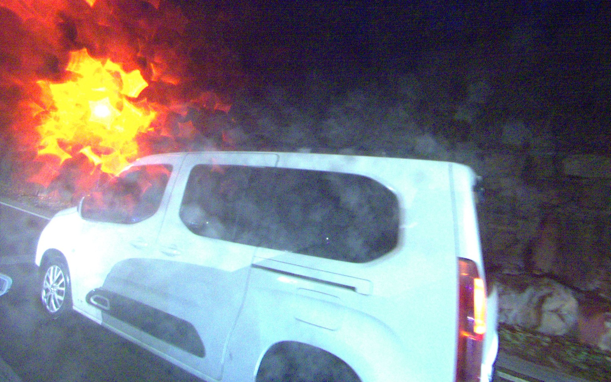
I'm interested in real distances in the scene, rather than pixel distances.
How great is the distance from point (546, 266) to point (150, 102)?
1611 centimetres

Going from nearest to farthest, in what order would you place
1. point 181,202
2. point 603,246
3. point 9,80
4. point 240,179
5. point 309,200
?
point 309,200 < point 240,179 < point 181,202 < point 603,246 < point 9,80

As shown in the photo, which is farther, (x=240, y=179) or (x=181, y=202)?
(x=181, y=202)

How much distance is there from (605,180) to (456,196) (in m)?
4.10

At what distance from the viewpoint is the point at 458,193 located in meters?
1.49

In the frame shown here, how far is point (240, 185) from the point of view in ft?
7.07

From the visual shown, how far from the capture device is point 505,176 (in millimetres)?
4711

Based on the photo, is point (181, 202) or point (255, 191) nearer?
point (255, 191)

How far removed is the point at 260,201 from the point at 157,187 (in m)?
1.08

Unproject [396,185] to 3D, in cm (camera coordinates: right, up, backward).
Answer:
(46, 7, -160)

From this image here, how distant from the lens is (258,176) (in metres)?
2.09

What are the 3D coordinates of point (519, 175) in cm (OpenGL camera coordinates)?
(313, 33, -462)

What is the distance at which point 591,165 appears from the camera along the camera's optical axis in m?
4.17

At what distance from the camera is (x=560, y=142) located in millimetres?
7213

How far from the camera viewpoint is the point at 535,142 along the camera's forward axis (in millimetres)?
7490

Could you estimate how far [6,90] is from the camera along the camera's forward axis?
23.4 metres

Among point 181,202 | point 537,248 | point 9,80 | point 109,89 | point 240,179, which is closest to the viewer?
point 240,179

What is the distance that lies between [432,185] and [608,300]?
426 cm

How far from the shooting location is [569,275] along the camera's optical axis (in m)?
4.08

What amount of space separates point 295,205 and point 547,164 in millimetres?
4351

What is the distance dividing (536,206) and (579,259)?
82 centimetres

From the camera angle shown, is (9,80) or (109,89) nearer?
(109,89)

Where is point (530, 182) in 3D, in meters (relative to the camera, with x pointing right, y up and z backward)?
(3.20, 0.23, -4.51)
